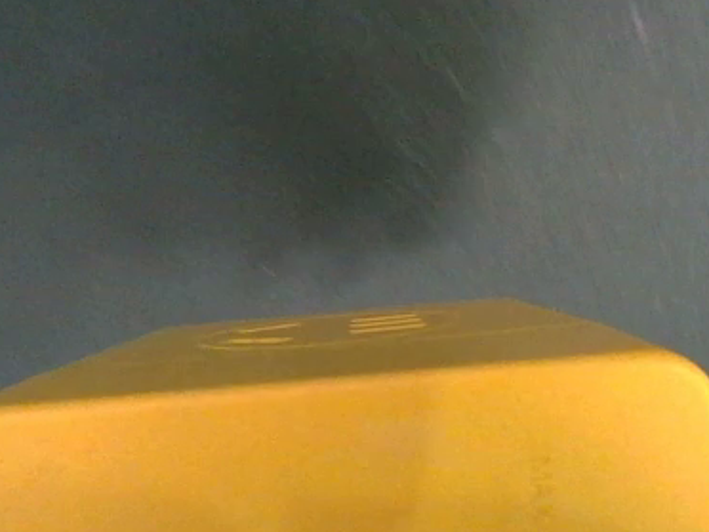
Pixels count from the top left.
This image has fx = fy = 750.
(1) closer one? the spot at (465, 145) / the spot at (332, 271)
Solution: the spot at (465, 145)
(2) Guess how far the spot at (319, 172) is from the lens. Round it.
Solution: approx. 13 cm
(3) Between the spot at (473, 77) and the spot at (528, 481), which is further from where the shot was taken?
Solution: the spot at (473, 77)
